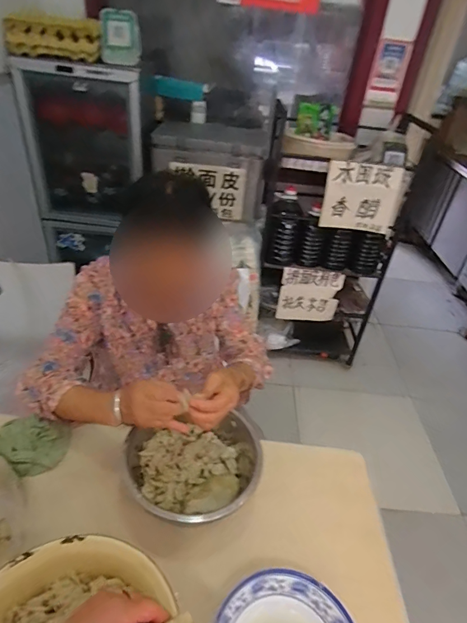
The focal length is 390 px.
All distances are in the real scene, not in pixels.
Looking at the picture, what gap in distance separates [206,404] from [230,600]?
0.271 m

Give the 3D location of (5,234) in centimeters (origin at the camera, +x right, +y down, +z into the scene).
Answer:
(-87.0, -29.4, 149.9)

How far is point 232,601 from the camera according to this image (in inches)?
20.83

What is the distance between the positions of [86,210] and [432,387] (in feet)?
7.434

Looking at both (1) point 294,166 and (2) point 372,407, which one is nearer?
(1) point 294,166

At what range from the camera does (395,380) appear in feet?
8.639

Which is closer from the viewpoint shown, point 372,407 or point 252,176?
point 252,176

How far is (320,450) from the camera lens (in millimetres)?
803

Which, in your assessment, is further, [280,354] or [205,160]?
[280,354]

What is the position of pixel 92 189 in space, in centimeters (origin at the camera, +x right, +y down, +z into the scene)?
(-55.9, -48.3, 155.2)

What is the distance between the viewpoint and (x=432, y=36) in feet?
4.855

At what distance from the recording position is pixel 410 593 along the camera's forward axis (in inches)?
53.60

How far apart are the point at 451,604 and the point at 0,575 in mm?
1433

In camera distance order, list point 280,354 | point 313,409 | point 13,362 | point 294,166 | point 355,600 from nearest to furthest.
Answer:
point 355,600 → point 13,362 → point 294,166 → point 313,409 → point 280,354

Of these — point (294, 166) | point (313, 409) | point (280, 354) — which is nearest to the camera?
point (294, 166)

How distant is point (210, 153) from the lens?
148.0cm

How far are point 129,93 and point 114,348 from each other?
3.053 ft

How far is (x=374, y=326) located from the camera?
2.664m

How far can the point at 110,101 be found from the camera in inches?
54.79

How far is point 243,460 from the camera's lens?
2.479 feet

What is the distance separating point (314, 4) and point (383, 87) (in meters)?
0.427

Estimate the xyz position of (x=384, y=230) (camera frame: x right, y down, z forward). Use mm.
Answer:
(633, -338, 1643)

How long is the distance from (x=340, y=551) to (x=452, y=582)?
3.276ft
